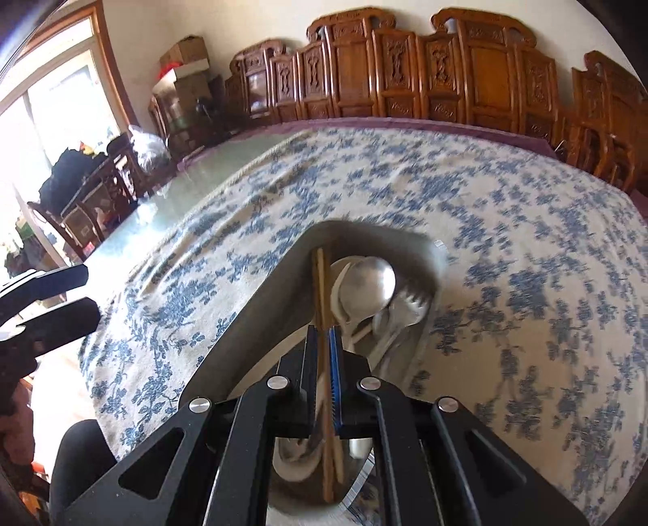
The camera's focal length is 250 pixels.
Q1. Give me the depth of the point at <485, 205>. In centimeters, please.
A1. about 27.7 centimeters

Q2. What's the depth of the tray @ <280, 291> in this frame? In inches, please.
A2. about 7.9 inches

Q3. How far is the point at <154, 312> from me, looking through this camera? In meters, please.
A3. about 0.266 meters

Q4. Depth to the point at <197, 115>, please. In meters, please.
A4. about 1.379 meters

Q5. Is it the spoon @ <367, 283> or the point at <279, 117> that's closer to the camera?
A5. the spoon @ <367, 283>

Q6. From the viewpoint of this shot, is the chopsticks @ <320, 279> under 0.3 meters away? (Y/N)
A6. Y

